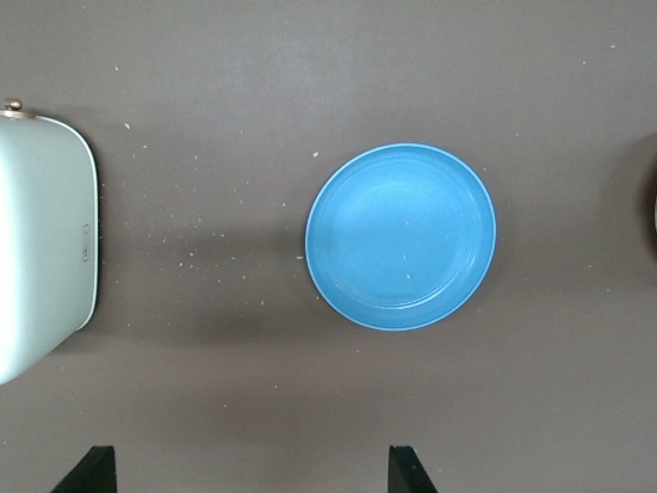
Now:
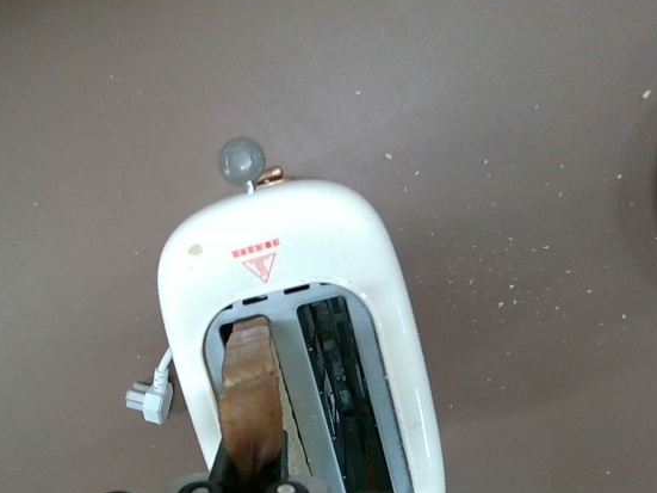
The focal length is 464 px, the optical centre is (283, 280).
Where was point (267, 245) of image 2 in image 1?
out of view
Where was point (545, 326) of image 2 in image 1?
[208, 291]
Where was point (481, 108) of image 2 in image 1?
[203, 117]
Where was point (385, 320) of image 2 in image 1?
out of view
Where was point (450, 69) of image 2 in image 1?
[188, 79]
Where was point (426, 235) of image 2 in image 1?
[140, 195]
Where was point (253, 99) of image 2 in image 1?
[34, 39]
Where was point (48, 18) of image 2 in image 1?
out of view
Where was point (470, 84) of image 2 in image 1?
[200, 96]
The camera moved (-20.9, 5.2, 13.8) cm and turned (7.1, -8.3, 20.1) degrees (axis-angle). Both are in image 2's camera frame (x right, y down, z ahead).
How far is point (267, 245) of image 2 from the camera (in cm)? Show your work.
Match in image 1: out of view, so can't triangulate
Estimated depth ≈ 22.7 cm
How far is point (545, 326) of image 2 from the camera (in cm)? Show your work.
Match in image 1: (208, 291)
Lens distortion: small
Without the rotation = (208, 291) rotated by (-7.1, 8.3, -20.1) degrees = (292, 361)
Shift in x = 292 − 545 = -253 px
Pixels from centre = 292 − 283 = 9 px
Depth = (focal length × move right − pixels from centre × move ahead) ÷ shift = (464 × (-20.9) − 9 × 13.8) ÷ (-253) = (-9697.6 − 124.2) ÷ (-253) = -9821.8 ÷ (-253) = 38.8 cm
